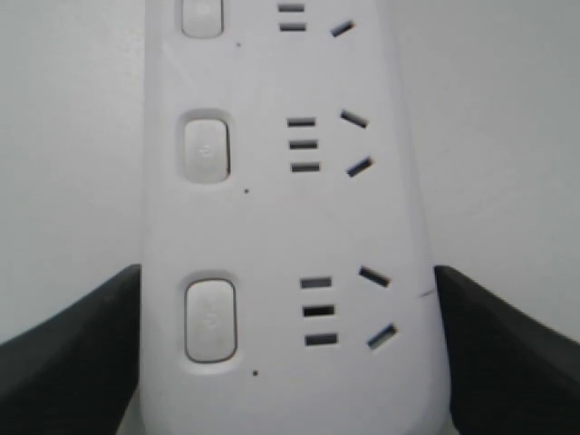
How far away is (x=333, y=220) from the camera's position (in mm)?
107

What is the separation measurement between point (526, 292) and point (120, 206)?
0.131 metres

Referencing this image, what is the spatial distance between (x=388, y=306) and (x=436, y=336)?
13 millimetres

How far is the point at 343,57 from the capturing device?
12.0cm

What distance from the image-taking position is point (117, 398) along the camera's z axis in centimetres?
10.3

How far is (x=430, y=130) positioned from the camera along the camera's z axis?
15.6 centimetres

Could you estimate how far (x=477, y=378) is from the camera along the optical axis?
3.92 inches

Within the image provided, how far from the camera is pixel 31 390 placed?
73 millimetres

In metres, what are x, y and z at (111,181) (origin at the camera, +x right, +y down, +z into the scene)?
(-0.056, -0.005, 0.141)

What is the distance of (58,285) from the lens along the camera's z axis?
0.131 metres

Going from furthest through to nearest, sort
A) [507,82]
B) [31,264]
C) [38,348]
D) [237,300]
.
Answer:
[507,82] → [31,264] → [237,300] → [38,348]

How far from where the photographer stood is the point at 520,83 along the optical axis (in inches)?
6.46

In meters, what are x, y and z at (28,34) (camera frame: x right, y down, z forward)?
(-0.088, -0.055, 0.152)

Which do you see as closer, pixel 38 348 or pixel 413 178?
pixel 38 348

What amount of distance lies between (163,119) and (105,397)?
0.213 feet

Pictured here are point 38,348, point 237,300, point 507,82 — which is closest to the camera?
point 38,348

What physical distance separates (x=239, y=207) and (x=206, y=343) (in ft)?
0.103

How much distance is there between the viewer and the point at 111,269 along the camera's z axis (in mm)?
134

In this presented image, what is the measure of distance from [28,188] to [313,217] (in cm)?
9.1

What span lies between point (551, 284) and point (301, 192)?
94 mm

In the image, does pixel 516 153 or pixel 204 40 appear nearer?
pixel 204 40

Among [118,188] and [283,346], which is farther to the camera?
[118,188]

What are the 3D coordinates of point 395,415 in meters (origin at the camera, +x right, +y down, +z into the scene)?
(0.023, 0.047, 0.097)
